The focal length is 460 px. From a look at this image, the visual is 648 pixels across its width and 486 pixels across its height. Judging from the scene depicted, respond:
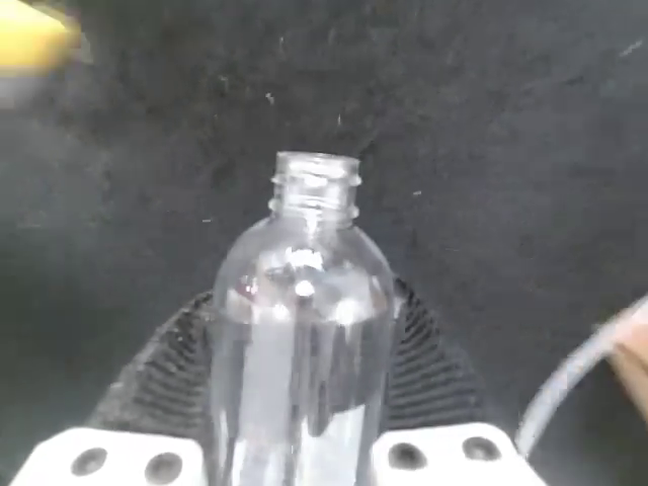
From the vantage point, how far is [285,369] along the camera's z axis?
0.330 feet

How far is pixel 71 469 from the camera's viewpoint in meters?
0.07

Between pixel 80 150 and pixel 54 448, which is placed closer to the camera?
pixel 54 448

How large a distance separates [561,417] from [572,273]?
0.05 metres

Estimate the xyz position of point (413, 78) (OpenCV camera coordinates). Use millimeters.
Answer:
(25, -42, 122)

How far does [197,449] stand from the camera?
75 mm

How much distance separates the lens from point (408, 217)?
0.436ft

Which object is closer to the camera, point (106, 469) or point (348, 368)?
point (106, 469)

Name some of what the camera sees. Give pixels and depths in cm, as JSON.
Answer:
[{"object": "thin tube", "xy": [572, 375], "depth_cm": 14.5}]

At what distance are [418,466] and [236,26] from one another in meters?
0.11

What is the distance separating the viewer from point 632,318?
0.14 m

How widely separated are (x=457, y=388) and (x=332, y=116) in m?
0.08

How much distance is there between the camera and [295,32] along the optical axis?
0.12 m

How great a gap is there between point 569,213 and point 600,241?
0.043ft

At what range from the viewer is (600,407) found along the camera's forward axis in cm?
14.8

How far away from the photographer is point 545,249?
134 mm

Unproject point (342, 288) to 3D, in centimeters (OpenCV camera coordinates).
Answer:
(0.6, 1.2, 10.4)

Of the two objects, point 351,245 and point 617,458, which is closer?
point 351,245
